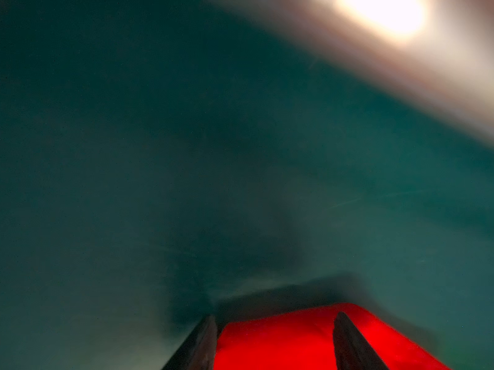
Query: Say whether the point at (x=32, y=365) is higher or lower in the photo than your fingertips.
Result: The point at (x=32, y=365) is lower in the photo.
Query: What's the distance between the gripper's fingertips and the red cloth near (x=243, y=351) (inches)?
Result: My estimate: 1.0 inches.
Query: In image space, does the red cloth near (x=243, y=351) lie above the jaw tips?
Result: No.
